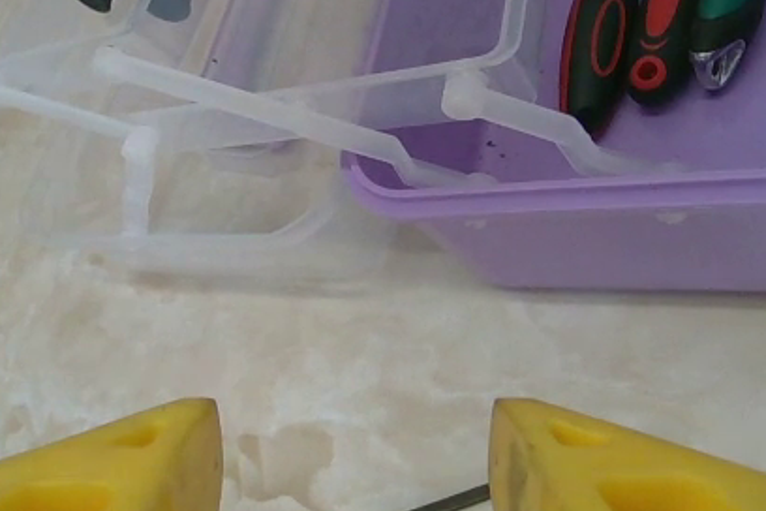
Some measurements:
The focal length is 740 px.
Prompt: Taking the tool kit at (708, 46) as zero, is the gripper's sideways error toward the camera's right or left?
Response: left

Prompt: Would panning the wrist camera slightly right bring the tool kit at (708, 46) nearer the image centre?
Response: yes

